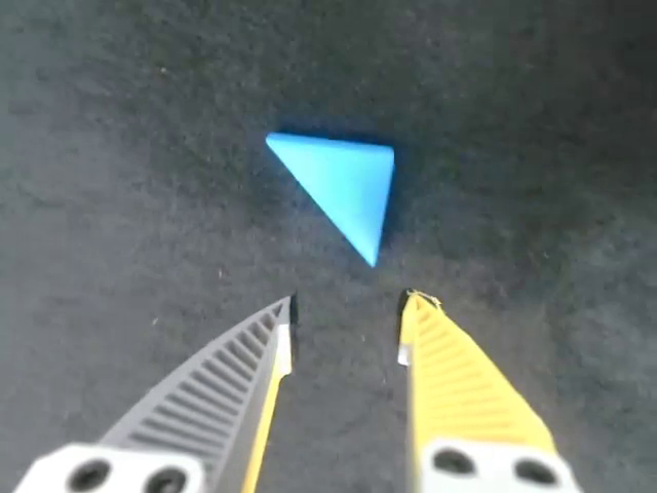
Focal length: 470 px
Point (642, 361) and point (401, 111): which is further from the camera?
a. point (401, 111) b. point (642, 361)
b.
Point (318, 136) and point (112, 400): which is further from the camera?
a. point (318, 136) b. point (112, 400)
b.
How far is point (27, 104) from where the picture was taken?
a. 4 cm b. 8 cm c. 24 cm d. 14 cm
d.
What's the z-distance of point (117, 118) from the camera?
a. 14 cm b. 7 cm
a.
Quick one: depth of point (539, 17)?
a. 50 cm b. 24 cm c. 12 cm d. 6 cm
c.
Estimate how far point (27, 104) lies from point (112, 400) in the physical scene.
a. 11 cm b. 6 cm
a.
